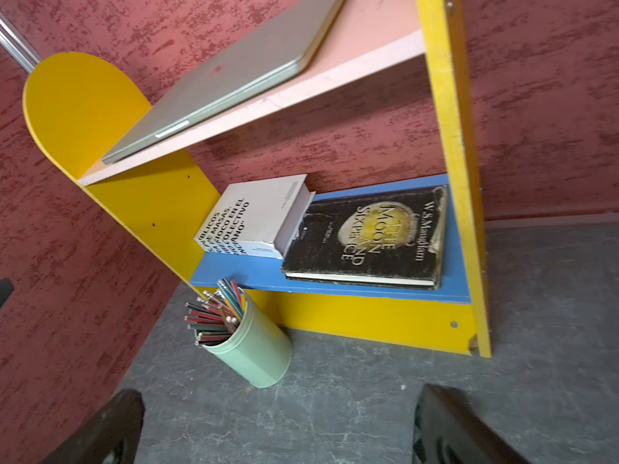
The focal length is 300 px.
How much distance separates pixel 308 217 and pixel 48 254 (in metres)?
0.62

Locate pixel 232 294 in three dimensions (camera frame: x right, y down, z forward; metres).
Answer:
(-0.136, 0.102, 0.497)

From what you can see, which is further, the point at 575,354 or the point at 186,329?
the point at 186,329

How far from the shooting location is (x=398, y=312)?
0.51 m

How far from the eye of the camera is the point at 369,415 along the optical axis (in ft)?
1.44

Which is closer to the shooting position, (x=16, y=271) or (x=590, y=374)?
(x=590, y=374)

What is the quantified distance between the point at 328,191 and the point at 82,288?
65.1 centimetres

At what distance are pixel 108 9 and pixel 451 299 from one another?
68.4 centimetres

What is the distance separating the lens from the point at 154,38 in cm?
50.0

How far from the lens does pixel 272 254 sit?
20.09 inches

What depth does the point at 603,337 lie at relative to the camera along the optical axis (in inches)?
15.78

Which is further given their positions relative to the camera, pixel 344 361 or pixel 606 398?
pixel 344 361

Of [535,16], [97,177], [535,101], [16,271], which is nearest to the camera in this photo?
[535,16]

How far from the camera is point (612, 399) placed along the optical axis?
1.193 feet

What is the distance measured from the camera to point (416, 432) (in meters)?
0.39

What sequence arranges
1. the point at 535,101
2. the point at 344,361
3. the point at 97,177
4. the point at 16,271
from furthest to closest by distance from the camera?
the point at 16,271, the point at 344,361, the point at 535,101, the point at 97,177

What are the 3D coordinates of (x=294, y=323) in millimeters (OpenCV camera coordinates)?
(-34, 171, 587)

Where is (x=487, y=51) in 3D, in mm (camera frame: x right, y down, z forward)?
(218, -209, 399)

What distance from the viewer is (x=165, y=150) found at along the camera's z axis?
310 millimetres

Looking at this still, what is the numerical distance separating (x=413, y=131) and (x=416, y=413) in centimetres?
38.9

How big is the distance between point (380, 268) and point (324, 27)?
0.26m

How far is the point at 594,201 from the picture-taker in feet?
1.68

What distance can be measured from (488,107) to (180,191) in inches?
21.24
